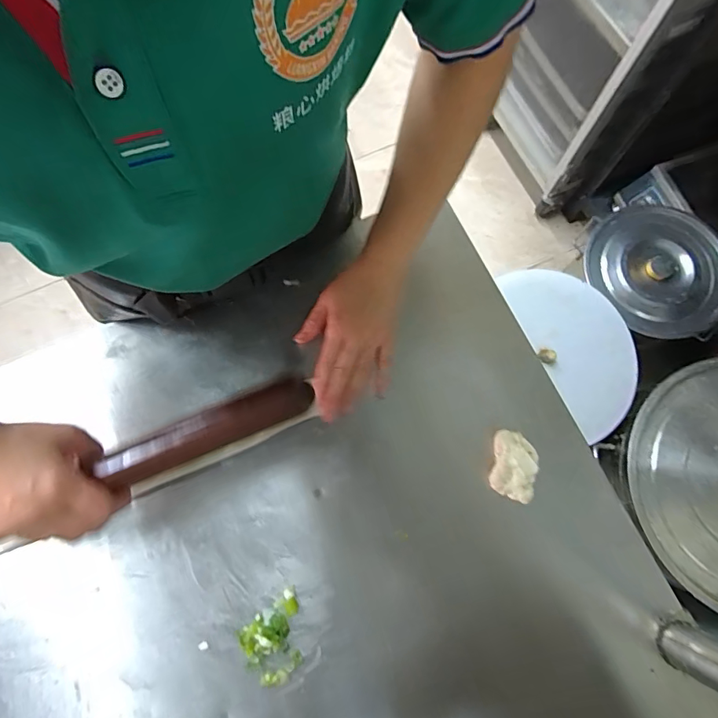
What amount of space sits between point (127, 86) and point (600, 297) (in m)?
0.972

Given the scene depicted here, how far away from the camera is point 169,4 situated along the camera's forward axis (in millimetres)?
153

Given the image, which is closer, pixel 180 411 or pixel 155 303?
pixel 155 303

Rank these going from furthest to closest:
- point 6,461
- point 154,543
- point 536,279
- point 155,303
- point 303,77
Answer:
point 536,279 > point 154,543 > point 155,303 > point 6,461 > point 303,77

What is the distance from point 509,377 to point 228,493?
12.24 inches

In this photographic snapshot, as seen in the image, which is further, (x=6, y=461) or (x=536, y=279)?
(x=536, y=279)

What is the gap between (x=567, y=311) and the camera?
0.990 meters

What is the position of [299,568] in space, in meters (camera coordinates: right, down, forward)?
(-0.058, 0.204, 0.429)

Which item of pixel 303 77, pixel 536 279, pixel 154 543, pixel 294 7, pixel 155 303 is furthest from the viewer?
pixel 536 279

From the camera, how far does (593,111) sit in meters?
1.067

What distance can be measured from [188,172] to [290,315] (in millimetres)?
302

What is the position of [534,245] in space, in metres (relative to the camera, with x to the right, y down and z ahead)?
(0.578, -0.375, 1.456)

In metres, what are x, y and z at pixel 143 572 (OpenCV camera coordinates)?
(-0.212, 0.210, 0.434)

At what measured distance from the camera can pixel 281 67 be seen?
18.2 centimetres

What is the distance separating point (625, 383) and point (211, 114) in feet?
3.094

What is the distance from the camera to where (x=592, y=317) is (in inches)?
37.33

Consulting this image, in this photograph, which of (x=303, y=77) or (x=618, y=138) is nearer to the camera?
(x=303, y=77)

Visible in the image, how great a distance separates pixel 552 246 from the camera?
4.748 ft

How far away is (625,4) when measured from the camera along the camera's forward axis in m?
0.993

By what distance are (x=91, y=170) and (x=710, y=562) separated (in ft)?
3.423

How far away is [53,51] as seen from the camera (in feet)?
0.520

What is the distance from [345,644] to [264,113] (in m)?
0.440

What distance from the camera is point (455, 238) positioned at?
0.522 m
